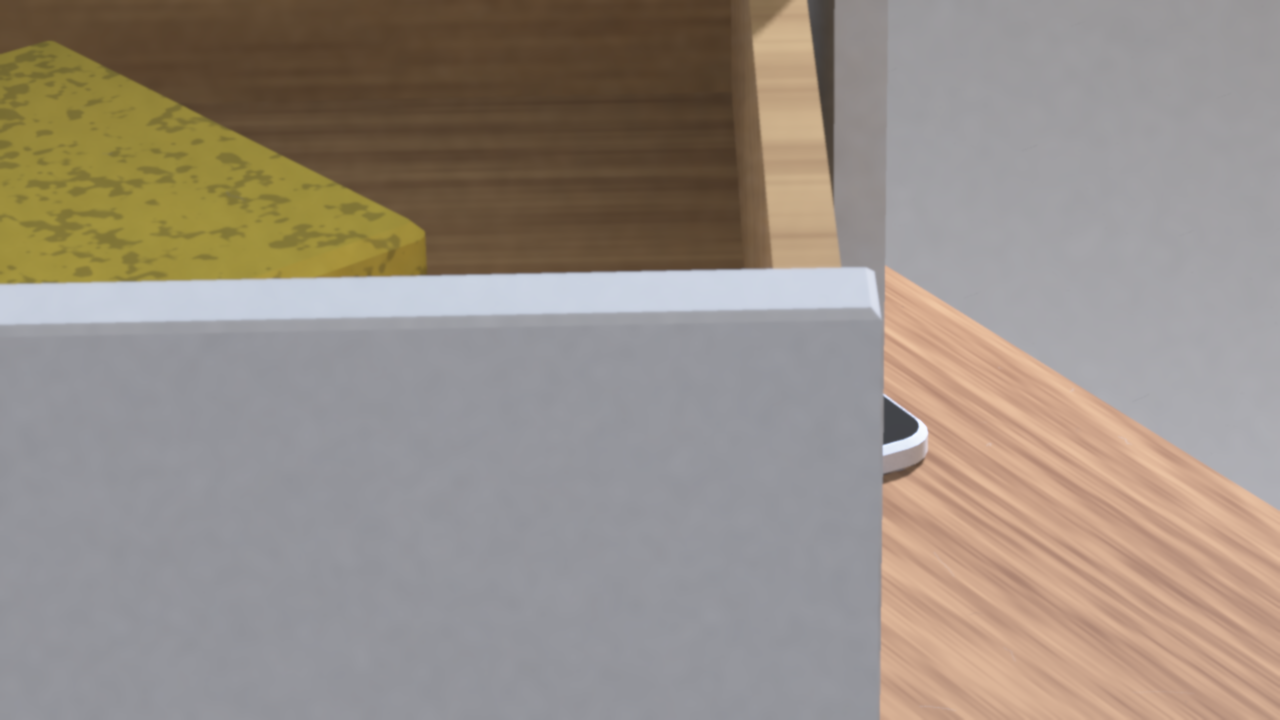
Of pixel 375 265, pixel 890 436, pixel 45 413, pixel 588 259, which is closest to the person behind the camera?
pixel 45 413

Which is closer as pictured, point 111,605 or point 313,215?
point 111,605

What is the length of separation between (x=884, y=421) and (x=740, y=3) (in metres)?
0.346

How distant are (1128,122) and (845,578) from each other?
2482 mm

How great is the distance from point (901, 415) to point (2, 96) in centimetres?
38.5

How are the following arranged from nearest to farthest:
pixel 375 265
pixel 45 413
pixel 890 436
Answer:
pixel 45 413 → pixel 375 265 → pixel 890 436

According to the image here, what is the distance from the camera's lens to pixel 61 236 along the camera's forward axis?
0.493 metres

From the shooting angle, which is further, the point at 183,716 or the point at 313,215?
the point at 313,215

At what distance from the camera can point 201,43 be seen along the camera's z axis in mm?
617

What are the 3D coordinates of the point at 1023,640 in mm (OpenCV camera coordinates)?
(86, 63, 803)

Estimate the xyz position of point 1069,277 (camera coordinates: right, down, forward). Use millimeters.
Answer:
(311, -60, 2580)

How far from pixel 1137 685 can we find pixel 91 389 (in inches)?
17.48

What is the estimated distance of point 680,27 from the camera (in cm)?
61.6

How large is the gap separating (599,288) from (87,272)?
0.122 meters

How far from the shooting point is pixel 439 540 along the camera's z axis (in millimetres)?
388

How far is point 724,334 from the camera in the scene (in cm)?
37.7

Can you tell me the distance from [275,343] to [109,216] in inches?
5.04

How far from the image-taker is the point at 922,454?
878mm

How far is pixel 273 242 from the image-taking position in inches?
19.29

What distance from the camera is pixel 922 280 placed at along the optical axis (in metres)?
2.580

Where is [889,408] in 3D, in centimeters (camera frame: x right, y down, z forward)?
(6.2, 1.2, 88.8)

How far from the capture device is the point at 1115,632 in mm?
805
